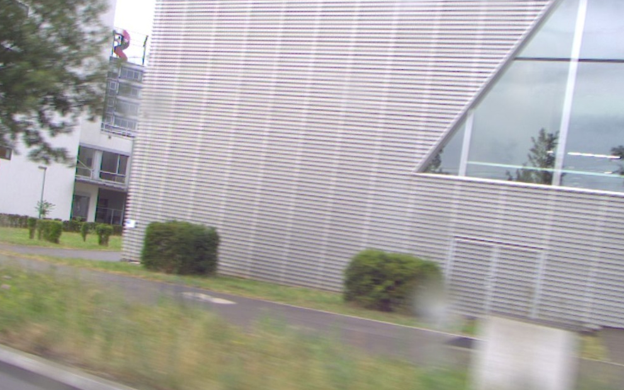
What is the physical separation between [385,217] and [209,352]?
1159 centimetres

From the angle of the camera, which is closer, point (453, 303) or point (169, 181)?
point (453, 303)

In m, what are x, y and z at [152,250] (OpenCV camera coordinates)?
(-4.36, 1.48, 17.08)

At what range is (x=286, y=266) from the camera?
1913cm

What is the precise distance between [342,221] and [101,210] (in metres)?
55.3

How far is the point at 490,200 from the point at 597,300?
3.68 metres

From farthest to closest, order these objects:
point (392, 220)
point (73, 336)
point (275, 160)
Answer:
1. point (275, 160)
2. point (392, 220)
3. point (73, 336)

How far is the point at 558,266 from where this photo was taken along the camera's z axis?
15851 millimetres

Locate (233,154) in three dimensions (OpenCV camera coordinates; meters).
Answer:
(-2.54, -1.23, 20.42)

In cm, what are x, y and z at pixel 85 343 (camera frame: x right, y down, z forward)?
(-263, 166, 715)

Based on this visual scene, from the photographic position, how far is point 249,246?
778 inches

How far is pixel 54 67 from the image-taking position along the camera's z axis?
33.2 feet

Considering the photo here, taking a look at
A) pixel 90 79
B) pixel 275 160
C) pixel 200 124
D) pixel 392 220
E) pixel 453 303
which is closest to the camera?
pixel 90 79

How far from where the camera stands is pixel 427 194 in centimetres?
1755

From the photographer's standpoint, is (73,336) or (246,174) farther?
(246,174)

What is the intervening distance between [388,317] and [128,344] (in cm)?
751

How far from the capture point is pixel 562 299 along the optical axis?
15.7m

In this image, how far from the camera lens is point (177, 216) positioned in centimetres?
2110

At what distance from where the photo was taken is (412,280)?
526 inches

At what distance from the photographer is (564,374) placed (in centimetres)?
520

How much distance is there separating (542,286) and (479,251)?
185 centimetres

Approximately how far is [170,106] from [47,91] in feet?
39.0

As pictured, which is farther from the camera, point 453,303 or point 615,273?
point 453,303
